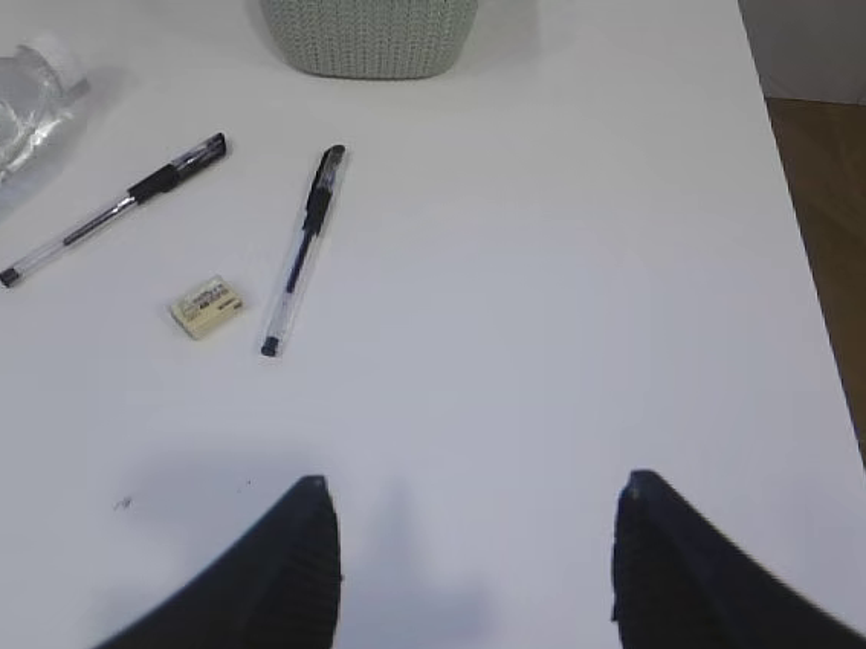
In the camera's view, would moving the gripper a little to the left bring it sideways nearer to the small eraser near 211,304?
yes
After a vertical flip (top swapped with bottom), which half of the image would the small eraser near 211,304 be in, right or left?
left
